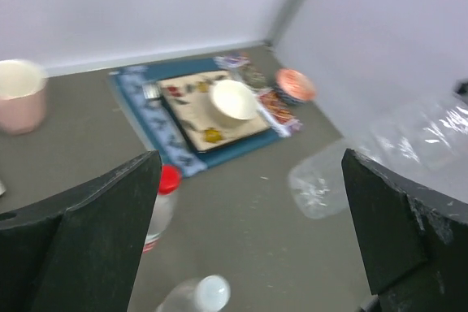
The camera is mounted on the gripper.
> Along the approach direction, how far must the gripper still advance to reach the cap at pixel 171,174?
around 10.5 centimeters
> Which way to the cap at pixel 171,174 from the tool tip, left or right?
left
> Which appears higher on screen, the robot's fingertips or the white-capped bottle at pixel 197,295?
the robot's fingertips
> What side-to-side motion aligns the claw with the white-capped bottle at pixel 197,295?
4.9 centimeters to the left
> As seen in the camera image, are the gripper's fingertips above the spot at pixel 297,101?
no
